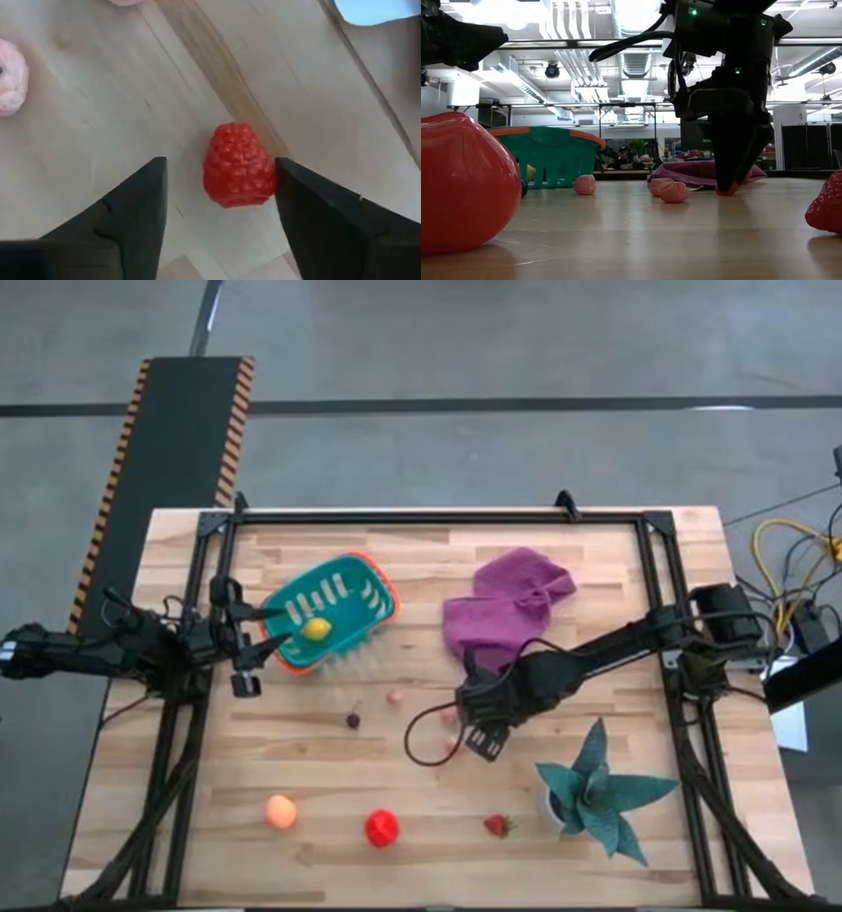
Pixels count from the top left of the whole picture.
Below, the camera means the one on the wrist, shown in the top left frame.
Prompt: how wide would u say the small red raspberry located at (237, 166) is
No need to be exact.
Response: 2 cm

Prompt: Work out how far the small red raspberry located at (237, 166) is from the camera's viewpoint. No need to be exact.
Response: 10 cm

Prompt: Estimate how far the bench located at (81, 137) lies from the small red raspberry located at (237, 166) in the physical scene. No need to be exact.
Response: 6 cm

